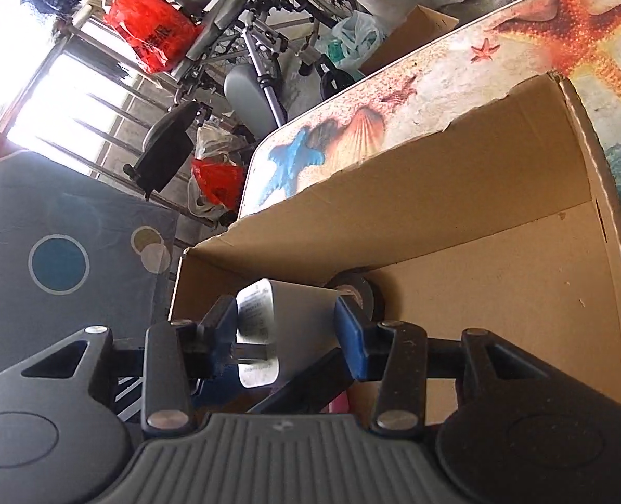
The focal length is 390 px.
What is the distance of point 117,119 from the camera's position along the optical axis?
1.556m

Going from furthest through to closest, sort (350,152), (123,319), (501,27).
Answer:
(123,319)
(350,152)
(501,27)

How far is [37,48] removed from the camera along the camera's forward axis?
133.7 centimetres

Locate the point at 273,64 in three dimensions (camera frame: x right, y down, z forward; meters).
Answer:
(-0.096, -0.515, 0.976)

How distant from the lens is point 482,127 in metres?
0.163

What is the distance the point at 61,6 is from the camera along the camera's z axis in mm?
1018

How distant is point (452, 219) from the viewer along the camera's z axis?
0.772ft

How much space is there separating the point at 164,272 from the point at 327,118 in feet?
4.034

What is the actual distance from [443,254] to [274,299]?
0.581ft

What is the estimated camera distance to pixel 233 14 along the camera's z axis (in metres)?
1.019

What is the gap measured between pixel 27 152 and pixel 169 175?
650mm

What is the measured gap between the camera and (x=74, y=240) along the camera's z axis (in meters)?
1.242

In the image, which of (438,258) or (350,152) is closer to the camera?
(438,258)

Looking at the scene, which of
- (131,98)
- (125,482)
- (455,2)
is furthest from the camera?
(131,98)

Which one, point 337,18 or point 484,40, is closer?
point 484,40

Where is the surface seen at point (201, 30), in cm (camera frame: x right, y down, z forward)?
(-36.7, -75.2, 112.9)

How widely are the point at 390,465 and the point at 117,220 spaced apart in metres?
1.550

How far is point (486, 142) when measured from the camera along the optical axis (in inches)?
6.75

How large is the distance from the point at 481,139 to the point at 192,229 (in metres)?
1.614

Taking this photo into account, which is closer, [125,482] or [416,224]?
[125,482]

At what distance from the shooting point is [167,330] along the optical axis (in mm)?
90

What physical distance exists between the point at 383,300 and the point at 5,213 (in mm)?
1374

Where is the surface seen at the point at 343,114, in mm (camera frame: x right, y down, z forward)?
(39, -156, 423)
